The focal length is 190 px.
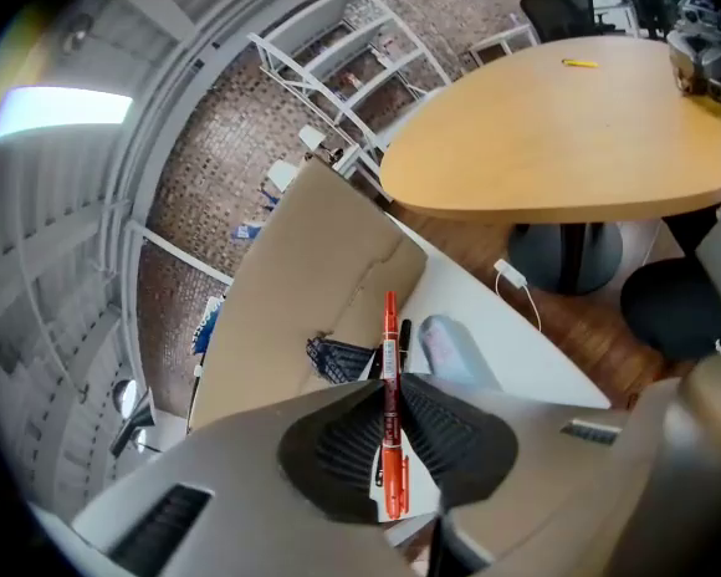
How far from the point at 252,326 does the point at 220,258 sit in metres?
2.577

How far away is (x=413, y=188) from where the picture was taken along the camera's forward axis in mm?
314

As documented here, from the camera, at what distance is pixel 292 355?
0.439 feet

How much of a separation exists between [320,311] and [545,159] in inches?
11.47

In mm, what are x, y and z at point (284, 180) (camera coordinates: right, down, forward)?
(-564, -755, 1202)

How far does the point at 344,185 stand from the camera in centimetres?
11.6

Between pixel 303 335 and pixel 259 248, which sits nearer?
pixel 259 248

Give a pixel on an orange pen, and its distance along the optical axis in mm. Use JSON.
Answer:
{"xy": [389, 346], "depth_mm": 113}

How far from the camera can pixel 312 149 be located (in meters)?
1.271

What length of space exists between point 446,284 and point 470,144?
28.5 cm

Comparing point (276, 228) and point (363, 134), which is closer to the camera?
point (276, 228)

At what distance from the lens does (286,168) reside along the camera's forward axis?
3.844 ft

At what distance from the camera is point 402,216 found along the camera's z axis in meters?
1.776

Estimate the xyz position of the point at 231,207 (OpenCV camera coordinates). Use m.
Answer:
(-1.438, -0.872, 1.805)

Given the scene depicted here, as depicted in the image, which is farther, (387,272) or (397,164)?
(397,164)

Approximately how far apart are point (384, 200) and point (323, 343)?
2.373 m

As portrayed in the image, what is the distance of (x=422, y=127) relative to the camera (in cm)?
45.4

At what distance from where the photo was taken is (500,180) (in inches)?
6.61
